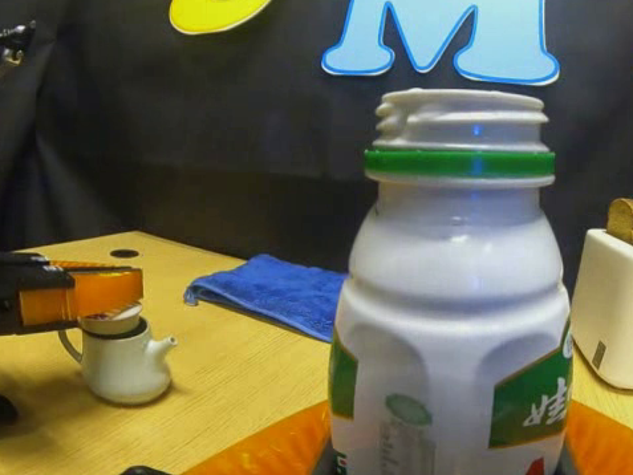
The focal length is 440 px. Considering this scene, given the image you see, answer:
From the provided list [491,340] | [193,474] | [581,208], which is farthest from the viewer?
[581,208]

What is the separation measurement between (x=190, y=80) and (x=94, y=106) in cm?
30.2

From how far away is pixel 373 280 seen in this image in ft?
0.268

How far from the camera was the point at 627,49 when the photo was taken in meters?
0.418

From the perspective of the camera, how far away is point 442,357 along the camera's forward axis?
0.071 m

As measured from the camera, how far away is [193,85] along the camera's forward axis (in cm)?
73.7

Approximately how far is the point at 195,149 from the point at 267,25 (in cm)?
28.0

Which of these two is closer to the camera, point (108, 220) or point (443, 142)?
point (443, 142)

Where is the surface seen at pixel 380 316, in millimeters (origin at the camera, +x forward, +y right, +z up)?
(79, 12, -17)

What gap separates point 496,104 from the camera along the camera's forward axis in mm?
71

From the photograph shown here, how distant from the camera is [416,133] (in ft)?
0.253

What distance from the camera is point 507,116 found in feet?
0.234

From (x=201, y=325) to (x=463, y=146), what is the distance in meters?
0.489

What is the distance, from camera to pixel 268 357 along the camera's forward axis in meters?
0.439

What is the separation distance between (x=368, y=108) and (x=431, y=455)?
588mm

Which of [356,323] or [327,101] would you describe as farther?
[327,101]

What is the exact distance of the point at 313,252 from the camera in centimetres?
69.9

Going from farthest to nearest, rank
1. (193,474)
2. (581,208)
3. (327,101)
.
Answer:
(327,101)
(581,208)
(193,474)

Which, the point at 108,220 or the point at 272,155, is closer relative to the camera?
the point at 272,155

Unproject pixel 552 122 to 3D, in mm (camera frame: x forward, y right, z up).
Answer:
(490, 315, 180)

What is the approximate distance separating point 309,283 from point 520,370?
1.711 ft

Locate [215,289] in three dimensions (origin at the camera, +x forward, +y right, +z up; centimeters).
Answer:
(56.3, -14.0, -8.0)

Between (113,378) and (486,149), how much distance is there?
349 millimetres
